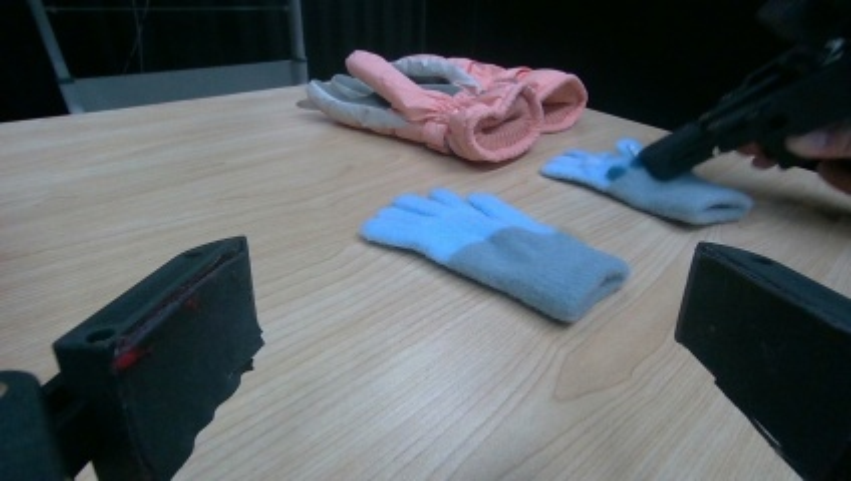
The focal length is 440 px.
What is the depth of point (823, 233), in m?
0.273
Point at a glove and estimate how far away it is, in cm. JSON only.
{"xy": [673, 197], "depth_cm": 27.7}
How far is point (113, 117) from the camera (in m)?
0.397
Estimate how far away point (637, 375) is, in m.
0.167
